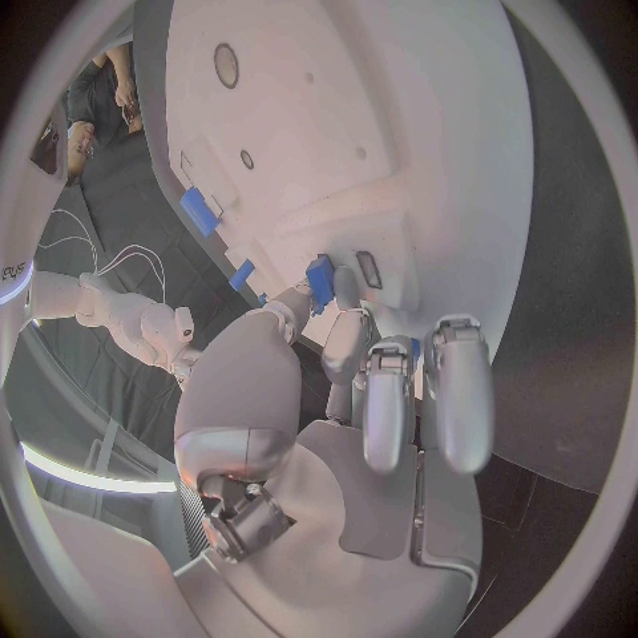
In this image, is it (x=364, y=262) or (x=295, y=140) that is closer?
(x=295, y=140)

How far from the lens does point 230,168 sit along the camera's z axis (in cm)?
12.1

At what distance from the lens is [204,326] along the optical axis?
0.925m

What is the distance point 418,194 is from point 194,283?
1099 mm

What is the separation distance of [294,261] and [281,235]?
0.94 inches

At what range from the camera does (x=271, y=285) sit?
9.45 inches

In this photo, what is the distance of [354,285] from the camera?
0.118 metres

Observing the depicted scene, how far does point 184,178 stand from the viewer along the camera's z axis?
0.673 ft

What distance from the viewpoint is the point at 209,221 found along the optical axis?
0.210 metres

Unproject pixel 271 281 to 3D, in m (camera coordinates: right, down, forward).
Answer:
(-0.066, -0.042, 0.231)

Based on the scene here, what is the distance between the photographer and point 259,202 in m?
0.131

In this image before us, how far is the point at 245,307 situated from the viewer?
3.602 feet

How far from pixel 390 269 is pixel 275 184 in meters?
0.083

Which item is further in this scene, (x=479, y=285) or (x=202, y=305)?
(x=202, y=305)

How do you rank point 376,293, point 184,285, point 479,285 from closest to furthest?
1. point 479,285
2. point 376,293
3. point 184,285

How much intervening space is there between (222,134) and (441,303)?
0.176 metres

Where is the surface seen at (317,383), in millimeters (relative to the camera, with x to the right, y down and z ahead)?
(-23, 237, 836)

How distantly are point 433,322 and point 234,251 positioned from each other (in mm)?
271

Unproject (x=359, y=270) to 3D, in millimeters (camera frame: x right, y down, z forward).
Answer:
(24, -25, 110)

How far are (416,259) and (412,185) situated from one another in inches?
1.30

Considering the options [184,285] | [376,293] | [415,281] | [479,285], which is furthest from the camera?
[184,285]

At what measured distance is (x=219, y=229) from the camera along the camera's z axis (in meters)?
0.263
